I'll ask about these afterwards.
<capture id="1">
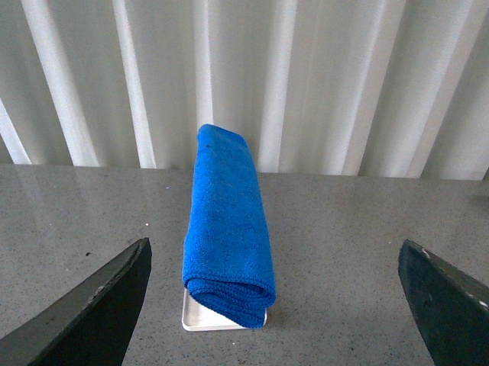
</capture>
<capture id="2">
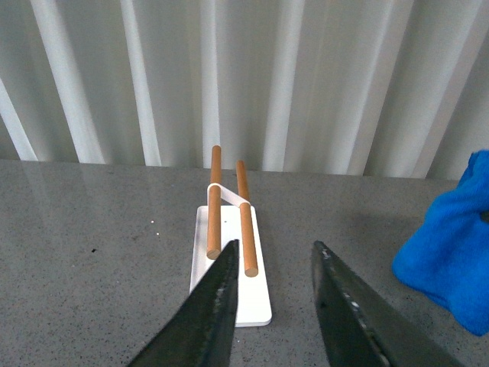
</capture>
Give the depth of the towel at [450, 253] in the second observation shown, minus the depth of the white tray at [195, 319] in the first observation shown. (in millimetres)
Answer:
-78mm
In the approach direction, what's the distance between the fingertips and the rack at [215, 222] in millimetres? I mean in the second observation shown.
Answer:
197mm
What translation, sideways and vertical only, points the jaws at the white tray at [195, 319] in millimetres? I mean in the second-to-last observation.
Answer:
Left: 71mm, down: 269mm
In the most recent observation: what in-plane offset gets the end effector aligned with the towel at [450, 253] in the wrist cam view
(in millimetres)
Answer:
Right: 203mm, down: 143mm
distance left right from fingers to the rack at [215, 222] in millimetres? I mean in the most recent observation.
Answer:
Left: 41mm
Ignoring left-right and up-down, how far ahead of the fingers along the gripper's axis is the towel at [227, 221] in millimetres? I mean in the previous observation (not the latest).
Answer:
204mm
